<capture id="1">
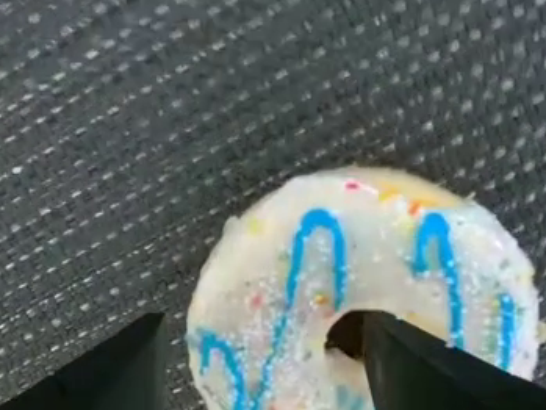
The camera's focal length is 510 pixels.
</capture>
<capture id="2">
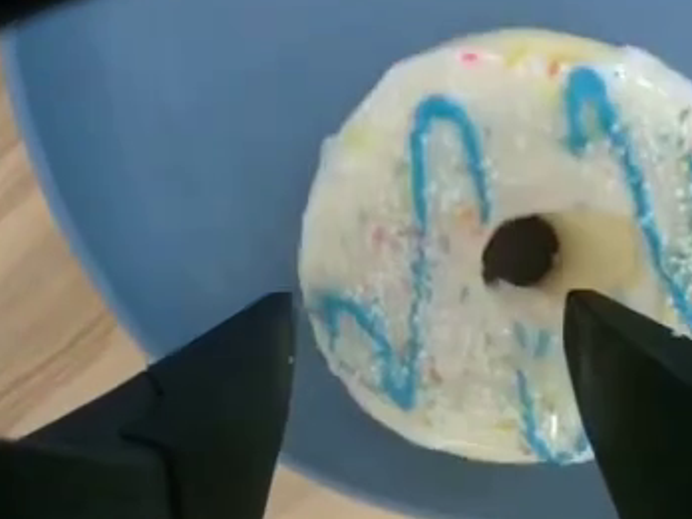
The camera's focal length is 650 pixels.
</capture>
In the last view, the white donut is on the right.
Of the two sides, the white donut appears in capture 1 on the right.
